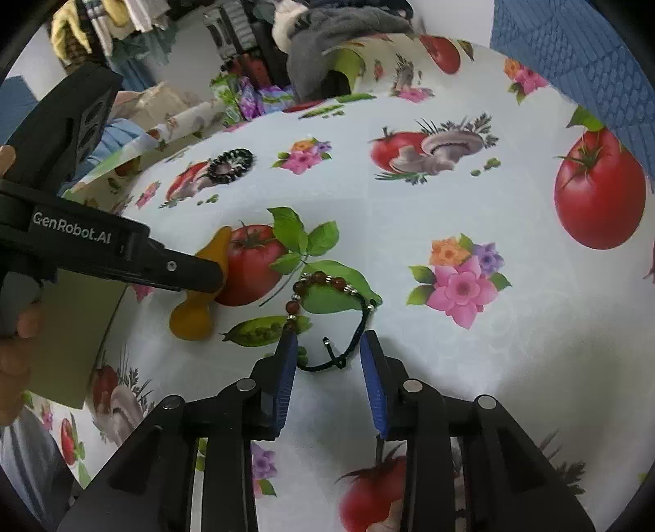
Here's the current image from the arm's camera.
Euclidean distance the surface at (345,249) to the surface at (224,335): 95 millimetres
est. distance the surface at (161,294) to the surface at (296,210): 131 millimetres
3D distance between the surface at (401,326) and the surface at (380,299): 20 millimetres
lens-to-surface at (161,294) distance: 175 millimetres
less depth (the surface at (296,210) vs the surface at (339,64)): the surface at (296,210)
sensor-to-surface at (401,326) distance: 126 millimetres
